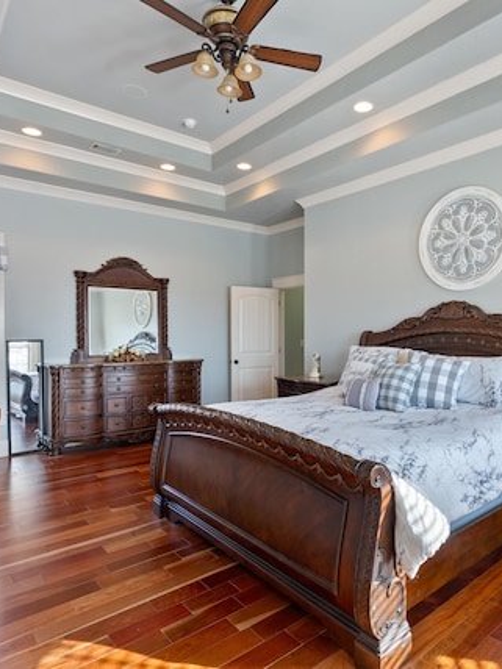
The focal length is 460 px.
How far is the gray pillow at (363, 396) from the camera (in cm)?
322.9
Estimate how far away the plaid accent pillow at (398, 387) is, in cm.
318.6
